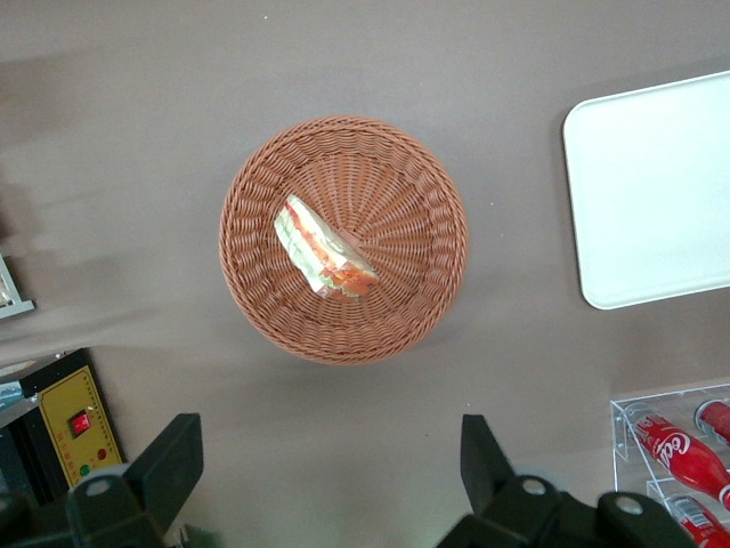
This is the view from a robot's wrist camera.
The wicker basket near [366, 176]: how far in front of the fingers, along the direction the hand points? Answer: 0.409 m
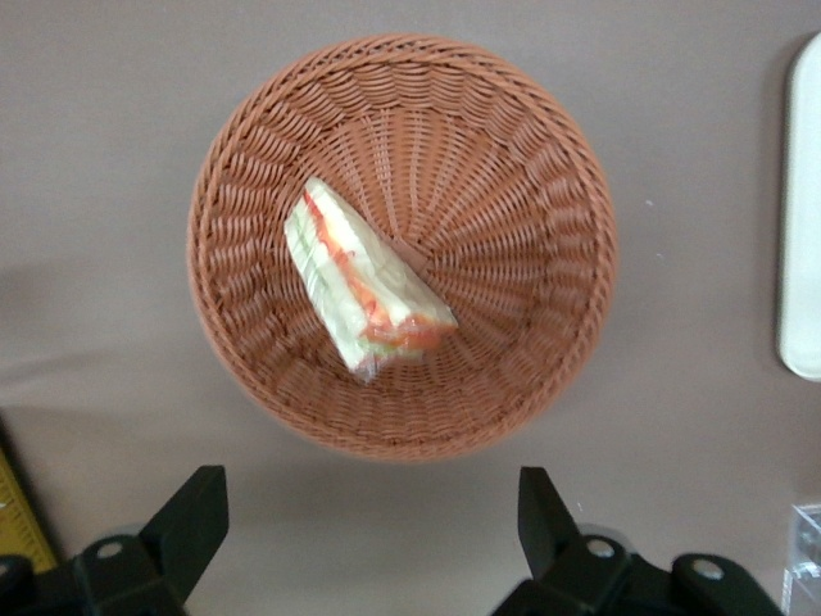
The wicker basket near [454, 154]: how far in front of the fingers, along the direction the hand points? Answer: 0.220 m
